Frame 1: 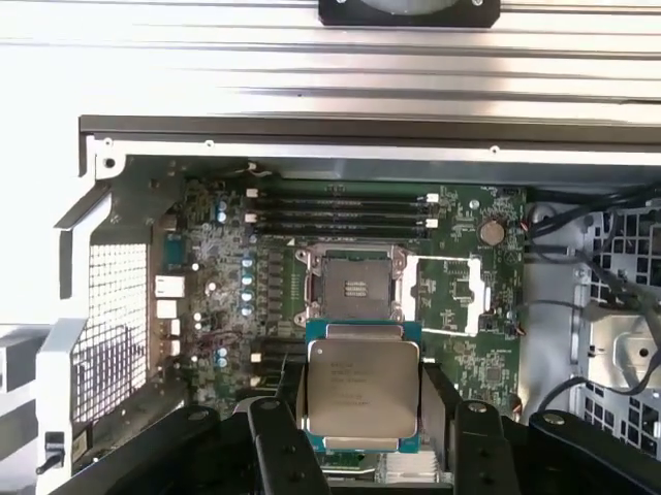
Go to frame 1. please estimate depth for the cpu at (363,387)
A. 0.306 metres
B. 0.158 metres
B
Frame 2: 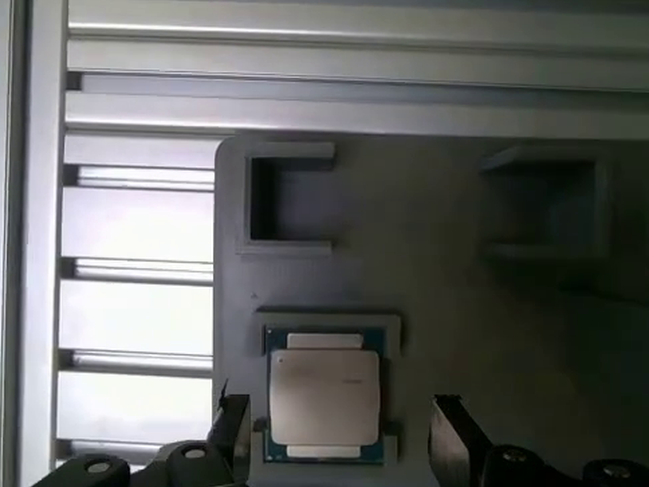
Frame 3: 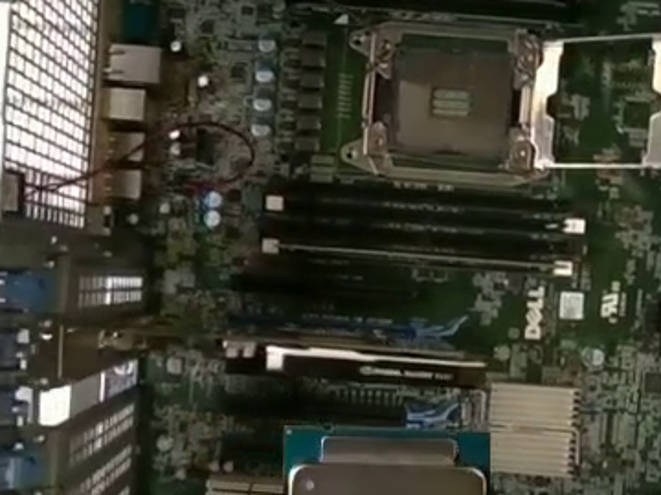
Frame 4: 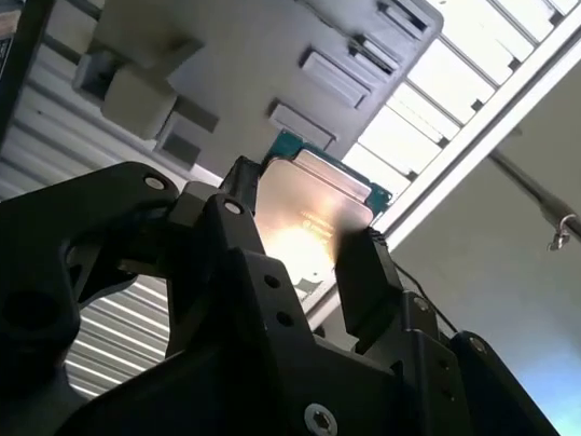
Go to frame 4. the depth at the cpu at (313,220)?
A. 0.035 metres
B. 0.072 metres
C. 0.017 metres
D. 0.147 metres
D
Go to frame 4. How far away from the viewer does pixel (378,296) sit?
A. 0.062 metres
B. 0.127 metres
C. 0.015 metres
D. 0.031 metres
B
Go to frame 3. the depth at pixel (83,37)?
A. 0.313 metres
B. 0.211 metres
A
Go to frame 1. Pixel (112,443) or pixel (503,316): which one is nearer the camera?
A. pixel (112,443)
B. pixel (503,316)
A
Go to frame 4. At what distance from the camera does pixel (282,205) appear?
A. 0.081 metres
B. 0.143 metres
B
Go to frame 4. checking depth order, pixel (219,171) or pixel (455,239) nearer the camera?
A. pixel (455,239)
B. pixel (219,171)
B
